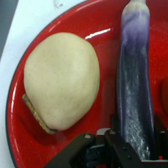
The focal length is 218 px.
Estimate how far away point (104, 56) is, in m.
0.255
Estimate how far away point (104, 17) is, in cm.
25.1
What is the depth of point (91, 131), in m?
0.230
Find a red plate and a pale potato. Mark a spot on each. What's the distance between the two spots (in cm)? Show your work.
Red plate: pixel (101, 43), depth ≈ 25.9 cm
Pale potato: pixel (61, 80), depth ≈ 18.3 cm
Offset in the image plane ≈ 5.7 cm
Depth offset = 25.9 − 18.3 = 7.6 cm
Straight-line distance = √(offset in the image plane² + depth offset²) = √(5.7² + 7.6²) = 9.5 cm
